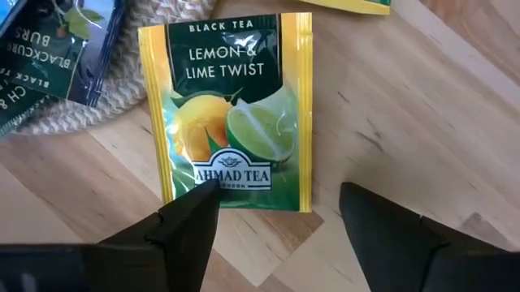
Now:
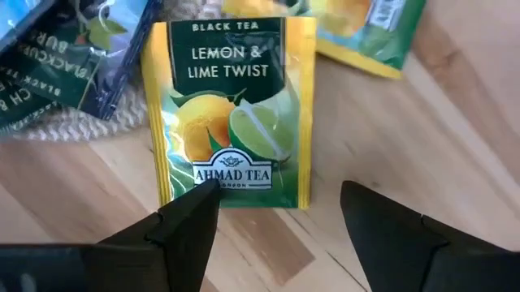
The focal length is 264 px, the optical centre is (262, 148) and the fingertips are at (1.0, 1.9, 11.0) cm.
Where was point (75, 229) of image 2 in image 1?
[87, 216]
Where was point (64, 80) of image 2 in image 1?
[51, 73]
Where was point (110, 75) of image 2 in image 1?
[92, 62]
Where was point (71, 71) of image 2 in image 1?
[56, 63]
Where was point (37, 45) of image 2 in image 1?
[23, 42]
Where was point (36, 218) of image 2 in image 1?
[51, 207]
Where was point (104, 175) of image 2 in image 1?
[107, 161]
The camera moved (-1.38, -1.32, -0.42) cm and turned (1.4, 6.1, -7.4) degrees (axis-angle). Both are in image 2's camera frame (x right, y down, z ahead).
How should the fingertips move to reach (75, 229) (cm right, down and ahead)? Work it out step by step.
In image 1: (87, 216)
Lens distortion: small
Corrected for the turn = (87, 216) rotated by (-1.4, -6.1, 7.4) degrees = (33, 202)
Disparity in x = 33 - 75 = -42 px
Pixels from centre = 33 - 262 = -229 px
Depth = (focal length · move right - pixels from centre · move ahead) / disparity = (264 · (-1.38) - (-229) · (-0.42)) / (-42) = (-364.32 - 96.18) / (-42) = -460.5 / (-42) = 11.0 cm
Right of the camera = (x - centre x) · depth / focal length = (75 - 262) · 11.0 / 264 = -7.8 cm
Down from the camera = (y - centre y) · depth / focal length = (229 - 148) · 11.0 / 264 = 3.4 cm
Offset = (right, down, depth) - fingertips = (-7.8, 3.4, 11.0) - (1.0, 1.9, 11.0) = (-8.8, 1.5, 0.0) cm
If I closed now, would that point be between the fingertips? no
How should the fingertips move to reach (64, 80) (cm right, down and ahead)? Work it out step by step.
In image 1: (51, 73)
Lens distortion: small
Corrected for the turn = (51, 73) rotated by (-1.4, -6.1, 7.4) degrees = (15, 42)
Disparity in x = 15 - 64 = -49 px
Pixels from centre = 15 - 262 = -247 px
Depth = (focal length · move right - pixels from centre · move ahead) / disparity = (264 · (-1.38) - (-247) · (-0.42)) / (-49) = (-364.32 - 103.74) / (-49) = -468.06 / (-49) = 9.6 cm
Right of the camera = (x - centre x) · depth / focal length = (64 - 262) · 9.6 / 264 = -7.2 cm
Down from the camera = (y - centre y) · depth / focal length = (80 - 148) · 9.6 / 264 = -2.5 cm
Offset = (right, down, depth) - fingertips = (-7.2, -2.5, 9.6) - (1.0, 1.9, 11.0) = (-8.2, -4.4, -1.4) cm
If I closed now, would that point be between the fingertips? no
